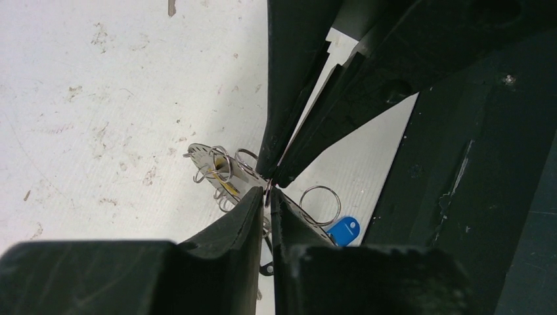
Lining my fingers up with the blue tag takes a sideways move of seven centimetres to the right.
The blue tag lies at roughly twenty-eight centimetres from the camera.
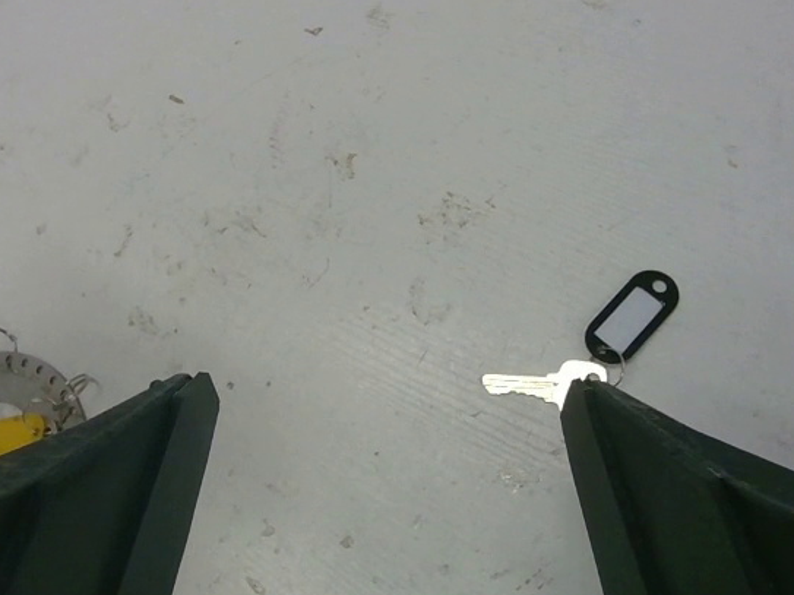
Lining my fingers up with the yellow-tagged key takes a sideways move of twenty centimetres to the left.
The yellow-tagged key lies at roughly thirty-three centimetres from the camera.
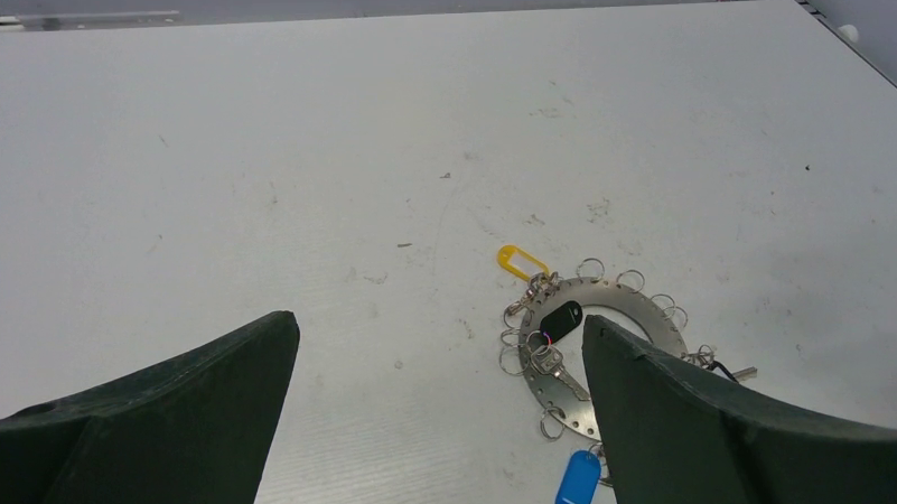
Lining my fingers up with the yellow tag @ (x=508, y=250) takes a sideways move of five centimetres to the right.
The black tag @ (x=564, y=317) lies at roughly thirty-nine centimetres from the camera.
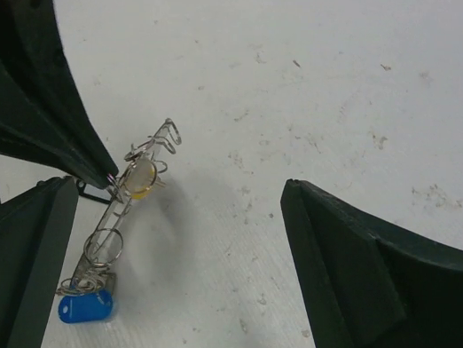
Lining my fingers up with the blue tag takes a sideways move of seven centimetres to the left.
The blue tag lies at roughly thirty centimetres from the camera.
